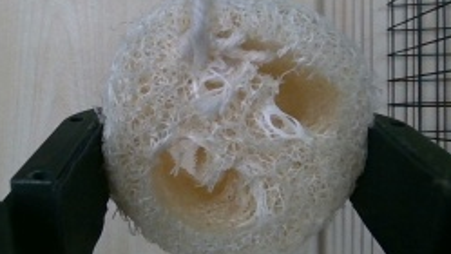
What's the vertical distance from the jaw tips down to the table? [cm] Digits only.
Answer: 9.8
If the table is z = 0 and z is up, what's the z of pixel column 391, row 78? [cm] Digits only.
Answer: 0.0
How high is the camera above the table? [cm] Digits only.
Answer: 21.0
